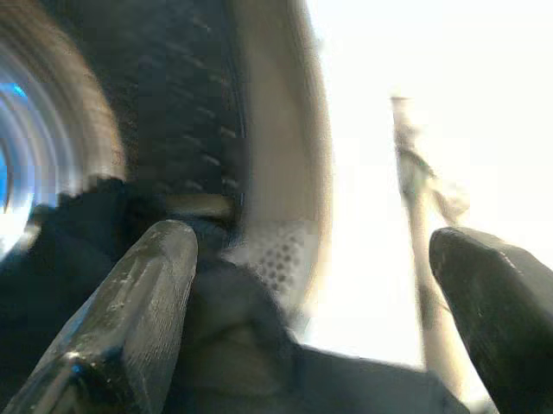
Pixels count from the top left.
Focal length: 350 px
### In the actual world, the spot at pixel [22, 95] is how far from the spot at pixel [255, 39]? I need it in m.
Just about 0.431 m.

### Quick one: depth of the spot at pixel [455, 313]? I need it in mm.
Roughly 86 mm from the viewpoint.

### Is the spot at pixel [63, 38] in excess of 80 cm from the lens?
No

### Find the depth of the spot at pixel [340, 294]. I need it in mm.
269 mm, roughly.

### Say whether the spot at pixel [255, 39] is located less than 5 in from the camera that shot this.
No

